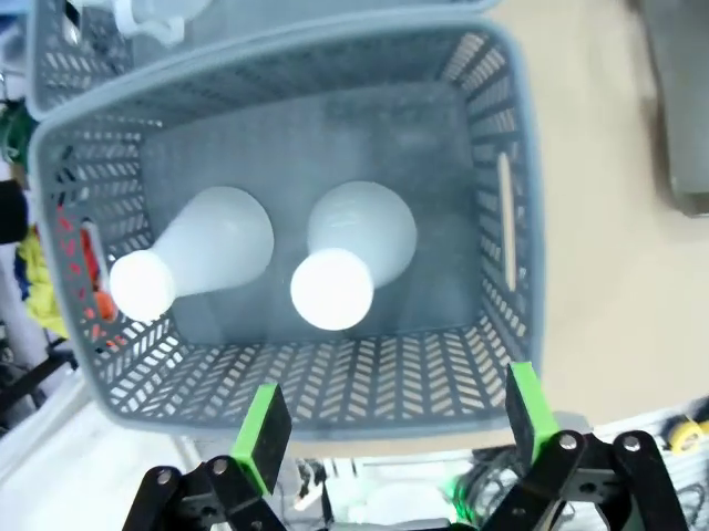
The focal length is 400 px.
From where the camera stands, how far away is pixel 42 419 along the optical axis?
1.128 meters

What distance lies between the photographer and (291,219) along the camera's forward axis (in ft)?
1.044

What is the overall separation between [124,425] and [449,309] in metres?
0.275

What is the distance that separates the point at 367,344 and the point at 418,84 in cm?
21.2

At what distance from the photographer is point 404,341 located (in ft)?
1.065

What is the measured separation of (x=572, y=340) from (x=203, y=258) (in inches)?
12.40

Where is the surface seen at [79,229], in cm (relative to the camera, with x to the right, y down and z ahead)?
(-20.7, -3.2, 24.9)

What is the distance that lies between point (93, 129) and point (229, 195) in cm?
11.9

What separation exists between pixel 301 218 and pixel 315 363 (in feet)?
0.379

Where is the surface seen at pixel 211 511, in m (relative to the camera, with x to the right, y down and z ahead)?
(-0.041, 0.067, 0.094)

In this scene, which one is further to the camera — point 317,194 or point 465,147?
point 317,194

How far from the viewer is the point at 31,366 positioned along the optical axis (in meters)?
1.547

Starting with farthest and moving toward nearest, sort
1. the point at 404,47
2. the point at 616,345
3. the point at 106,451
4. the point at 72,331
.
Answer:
the point at 106,451 → the point at 616,345 → the point at 72,331 → the point at 404,47

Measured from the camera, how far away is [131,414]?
0.840ft

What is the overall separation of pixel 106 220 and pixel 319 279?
211 mm

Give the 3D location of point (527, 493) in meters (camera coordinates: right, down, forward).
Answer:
(0.036, 0.047, 0.072)

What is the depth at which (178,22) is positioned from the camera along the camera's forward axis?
26.1 cm

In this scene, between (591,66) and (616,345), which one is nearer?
(591,66)

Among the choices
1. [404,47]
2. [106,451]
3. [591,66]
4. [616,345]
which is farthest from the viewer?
[106,451]

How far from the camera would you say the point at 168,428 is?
24.4 centimetres

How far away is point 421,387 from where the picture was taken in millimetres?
259

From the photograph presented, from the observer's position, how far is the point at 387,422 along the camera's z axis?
0.757 ft

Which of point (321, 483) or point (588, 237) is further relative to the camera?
point (321, 483)
